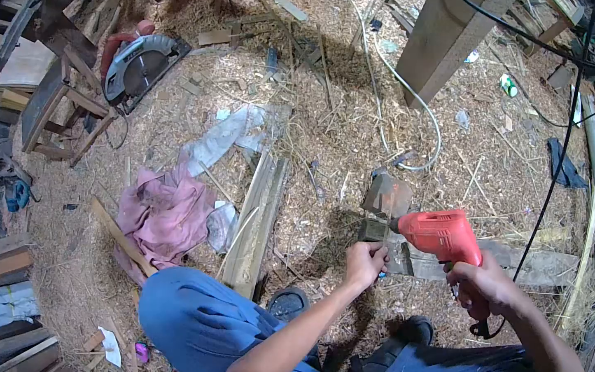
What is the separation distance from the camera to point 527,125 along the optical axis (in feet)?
1.999

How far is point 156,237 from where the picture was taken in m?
0.546

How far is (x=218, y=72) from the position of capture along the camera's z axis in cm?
66.1

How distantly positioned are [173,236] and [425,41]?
70.3 cm

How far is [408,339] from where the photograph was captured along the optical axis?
0.521 meters

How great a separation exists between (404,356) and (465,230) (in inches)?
14.47

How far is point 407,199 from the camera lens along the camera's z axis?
55.7 centimetres

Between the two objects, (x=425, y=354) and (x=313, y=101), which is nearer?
(x=425, y=354)

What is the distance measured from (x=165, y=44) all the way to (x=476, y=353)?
1100mm

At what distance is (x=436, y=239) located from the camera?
1.061 feet

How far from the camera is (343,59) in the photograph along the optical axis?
24.88 inches

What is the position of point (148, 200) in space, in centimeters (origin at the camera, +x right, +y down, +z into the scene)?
(-39.1, 2.9, 57.4)

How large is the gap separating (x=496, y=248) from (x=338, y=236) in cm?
42.3

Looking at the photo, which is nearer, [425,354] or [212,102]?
[425,354]

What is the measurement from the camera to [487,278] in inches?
9.48

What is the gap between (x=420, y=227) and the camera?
1.203 ft

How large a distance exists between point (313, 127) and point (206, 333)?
19.40 inches

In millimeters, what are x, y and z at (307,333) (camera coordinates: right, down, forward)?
(8, 200, 302)

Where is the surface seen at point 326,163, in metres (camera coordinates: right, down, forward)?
(0.067, -0.052, 0.594)

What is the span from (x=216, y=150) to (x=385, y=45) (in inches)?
22.46
